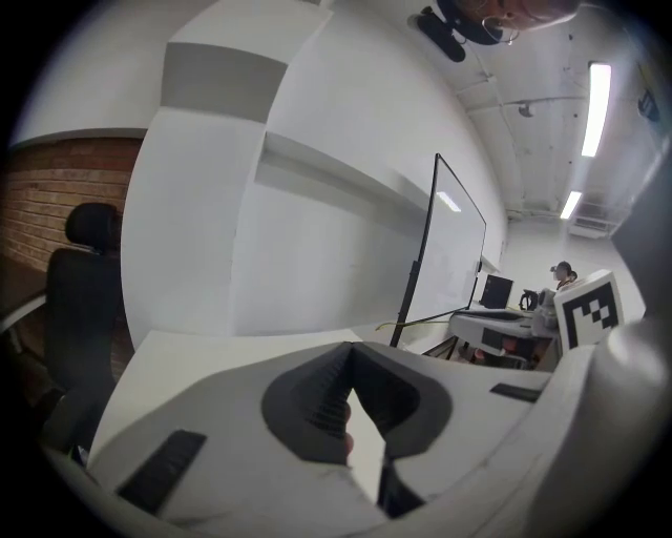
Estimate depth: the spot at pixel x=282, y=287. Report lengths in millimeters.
745 mm
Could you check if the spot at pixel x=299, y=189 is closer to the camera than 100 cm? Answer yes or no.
yes
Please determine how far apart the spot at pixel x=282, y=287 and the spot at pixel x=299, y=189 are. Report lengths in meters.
0.480 m
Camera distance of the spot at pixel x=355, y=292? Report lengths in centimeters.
99.0 cm
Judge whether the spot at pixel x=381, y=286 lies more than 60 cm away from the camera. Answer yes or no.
yes
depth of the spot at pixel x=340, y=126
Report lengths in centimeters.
58.8 cm
